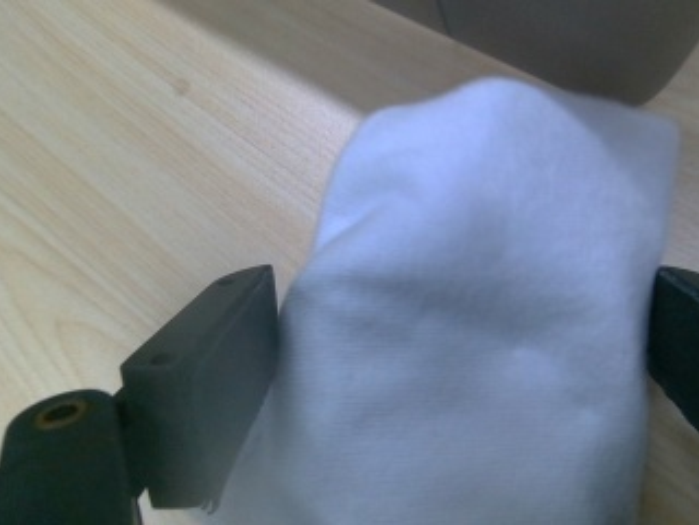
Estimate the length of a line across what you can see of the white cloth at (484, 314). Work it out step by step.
Physical size ≈ 7.1 cm
Edge pixels: (290, 293), (646, 332)
Size in the image = √((646 - 290)² + (332 - 293)²) = 358 px
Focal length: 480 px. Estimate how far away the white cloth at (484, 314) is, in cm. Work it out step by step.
Depth = focal length × physical size / size in the image = 480 × 7.1 / 358 = 9.5 cm
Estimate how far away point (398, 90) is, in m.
0.133
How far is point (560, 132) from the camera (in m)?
0.097
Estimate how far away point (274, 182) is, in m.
0.137
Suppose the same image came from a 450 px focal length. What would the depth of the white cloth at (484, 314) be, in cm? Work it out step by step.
Depth = focal length × physical size / size in the image = 450 × 7.1 / 358 = 8.9 cm
